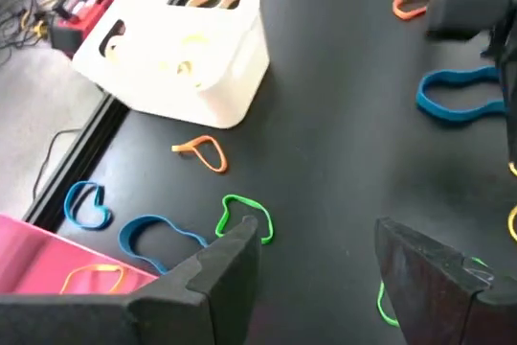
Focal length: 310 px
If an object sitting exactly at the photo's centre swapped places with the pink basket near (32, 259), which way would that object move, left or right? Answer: Left.
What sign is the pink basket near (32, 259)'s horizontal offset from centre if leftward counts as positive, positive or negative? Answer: Positive.
